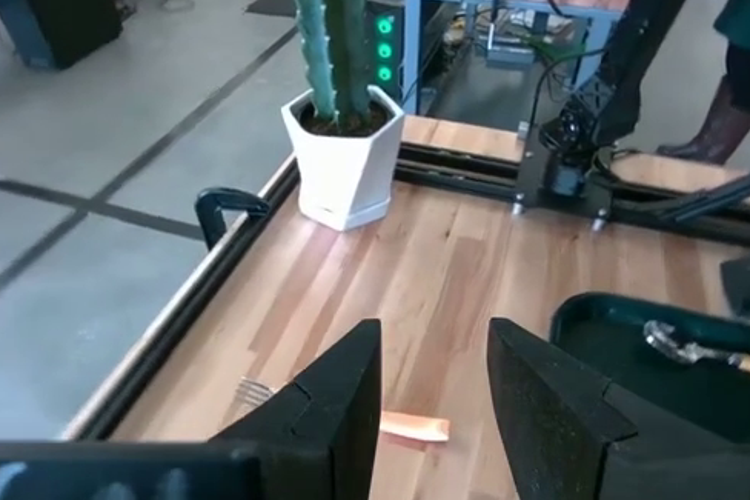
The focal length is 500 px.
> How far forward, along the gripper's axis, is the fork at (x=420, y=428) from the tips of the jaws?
27.2 cm
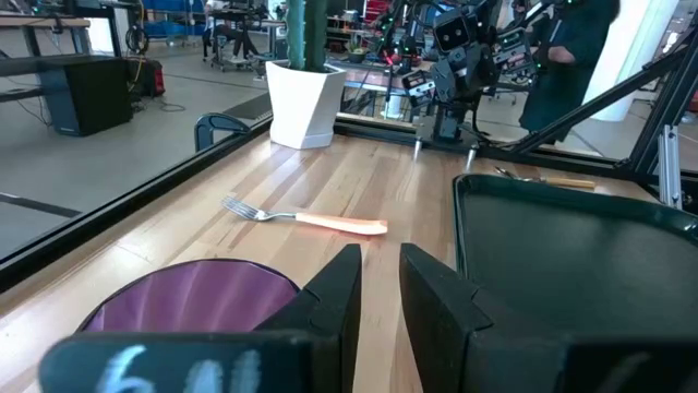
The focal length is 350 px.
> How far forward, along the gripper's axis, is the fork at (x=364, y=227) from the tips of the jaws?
28.4 cm
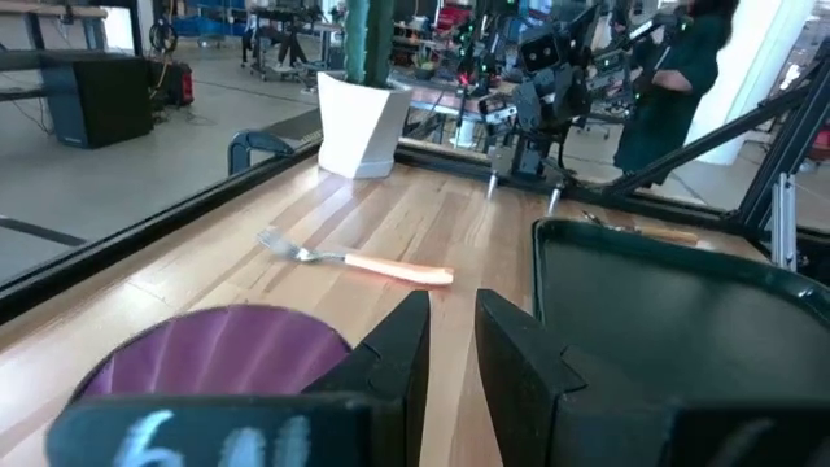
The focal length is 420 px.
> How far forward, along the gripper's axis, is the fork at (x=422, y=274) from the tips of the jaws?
28.4 cm
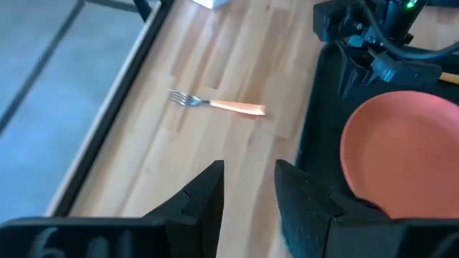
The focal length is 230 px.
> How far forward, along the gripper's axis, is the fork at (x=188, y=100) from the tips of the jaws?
38.0 cm
